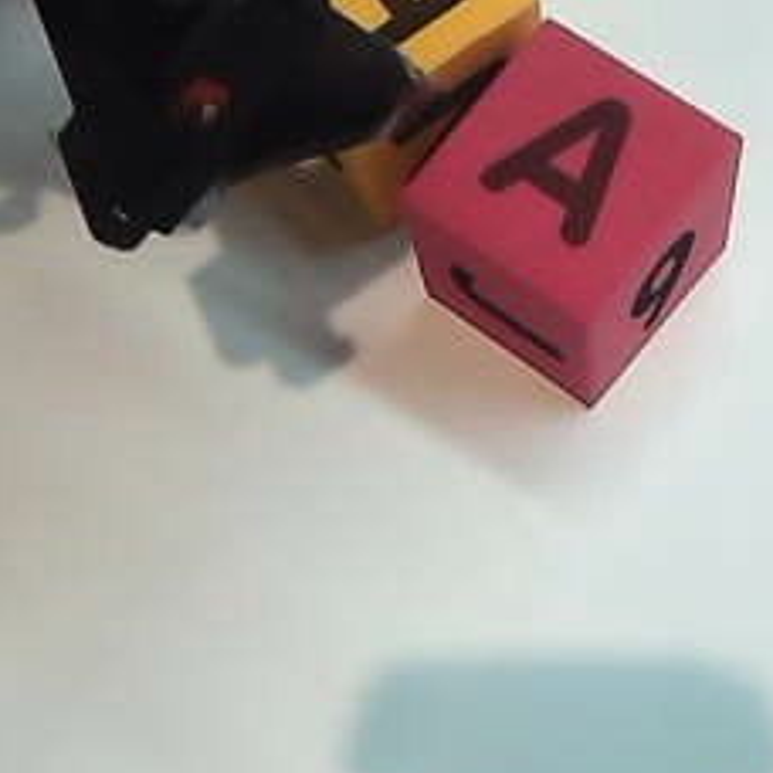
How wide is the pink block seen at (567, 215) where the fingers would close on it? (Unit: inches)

2.4in.

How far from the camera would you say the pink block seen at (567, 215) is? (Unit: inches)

12.3in.

